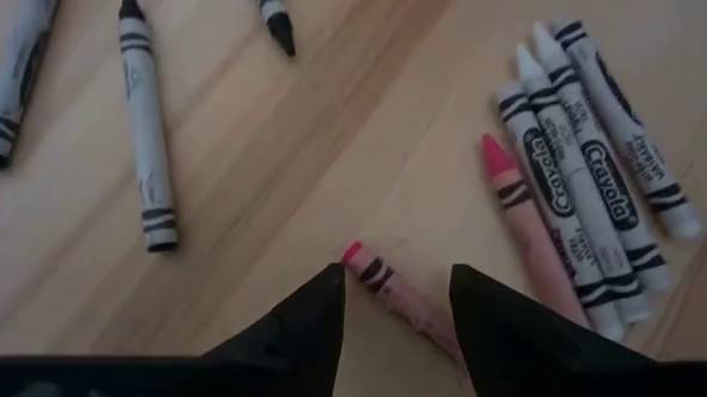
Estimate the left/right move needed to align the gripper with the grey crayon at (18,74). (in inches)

left: 4.7

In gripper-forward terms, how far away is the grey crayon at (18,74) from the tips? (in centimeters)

3.2

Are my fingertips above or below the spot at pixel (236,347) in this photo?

above

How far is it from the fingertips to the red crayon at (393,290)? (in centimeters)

0.3

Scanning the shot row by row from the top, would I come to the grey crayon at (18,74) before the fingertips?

yes

